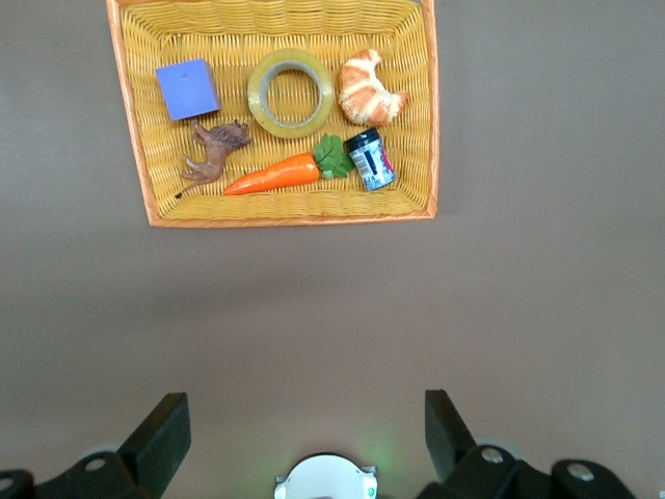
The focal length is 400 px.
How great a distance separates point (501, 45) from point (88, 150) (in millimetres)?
602

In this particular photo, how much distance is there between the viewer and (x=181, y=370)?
656mm

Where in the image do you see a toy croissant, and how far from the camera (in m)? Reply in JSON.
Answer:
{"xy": [371, 90], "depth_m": 0.526}

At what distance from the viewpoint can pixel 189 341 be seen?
64.5cm

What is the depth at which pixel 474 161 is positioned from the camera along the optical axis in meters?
0.593

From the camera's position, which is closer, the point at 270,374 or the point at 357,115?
the point at 357,115

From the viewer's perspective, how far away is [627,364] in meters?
0.682

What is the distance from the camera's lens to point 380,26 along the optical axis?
1.744ft

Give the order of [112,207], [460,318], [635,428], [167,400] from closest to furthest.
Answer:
[167,400]
[112,207]
[460,318]
[635,428]

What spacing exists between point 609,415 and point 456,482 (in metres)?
0.803

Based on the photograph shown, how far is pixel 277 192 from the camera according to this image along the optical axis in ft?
1.926

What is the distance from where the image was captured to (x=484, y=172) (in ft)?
1.959

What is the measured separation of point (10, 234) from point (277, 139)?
0.426 metres

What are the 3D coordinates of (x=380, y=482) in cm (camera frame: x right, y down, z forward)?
(8.3, 41.9, 72.2)

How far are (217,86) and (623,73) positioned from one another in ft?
1.893

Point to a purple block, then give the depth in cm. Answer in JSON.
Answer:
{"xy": [188, 90], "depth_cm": 50.0}

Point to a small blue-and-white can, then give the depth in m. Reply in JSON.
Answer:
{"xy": [371, 158], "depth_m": 0.541}

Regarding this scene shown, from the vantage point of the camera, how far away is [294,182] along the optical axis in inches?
22.50

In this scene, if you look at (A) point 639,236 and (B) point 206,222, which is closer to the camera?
(B) point 206,222

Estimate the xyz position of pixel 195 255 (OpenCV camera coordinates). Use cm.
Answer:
(-21.2, 0.6, 61.3)
